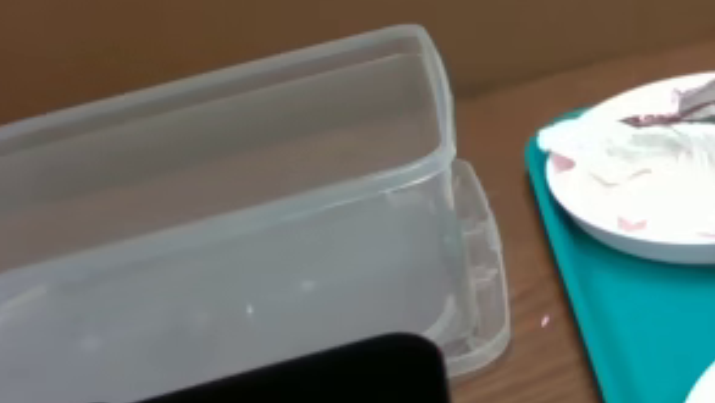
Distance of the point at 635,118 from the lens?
44.2 cm

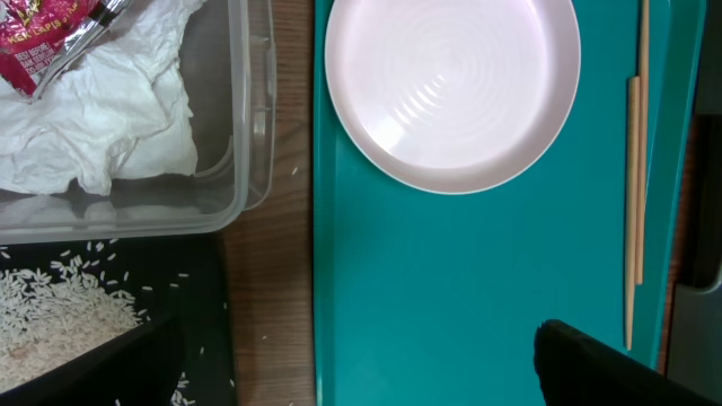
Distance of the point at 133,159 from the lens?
23.8 cm

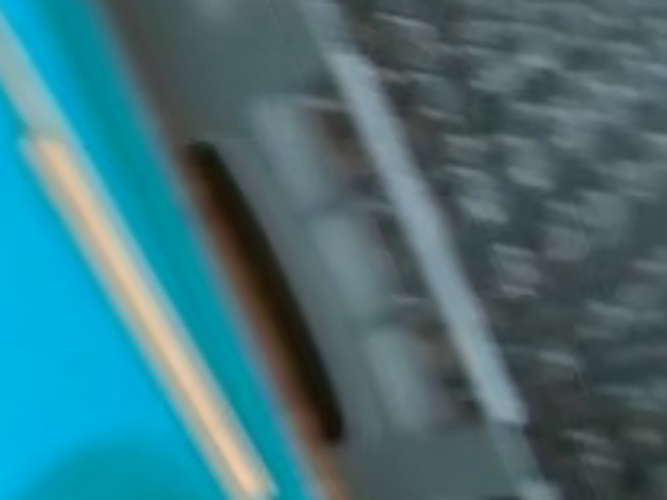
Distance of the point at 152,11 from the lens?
44.8 cm

